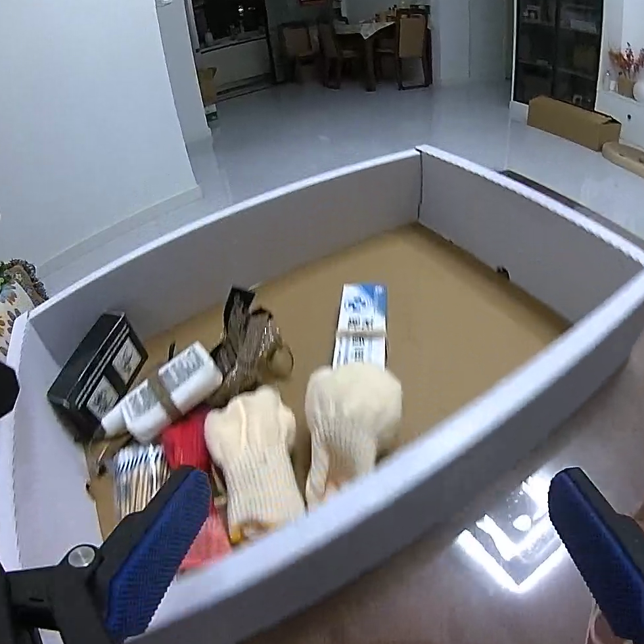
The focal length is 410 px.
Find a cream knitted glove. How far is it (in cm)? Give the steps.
Position in the image: (353, 405)
Endpoints: (311, 434), (396, 434)
Size in pixels = 396 - 311 = 85 px
True size: about 5.6 cm
Depth = focal length * true size / size in pixels = 410 * 5.6 / 85 = 27.0 cm
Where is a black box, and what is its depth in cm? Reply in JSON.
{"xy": [100, 372], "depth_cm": 29.2}
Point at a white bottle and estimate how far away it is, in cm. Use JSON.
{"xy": [192, 374], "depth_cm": 28.7}
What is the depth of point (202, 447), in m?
0.274
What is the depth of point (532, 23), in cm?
222.9
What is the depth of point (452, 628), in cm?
20.2
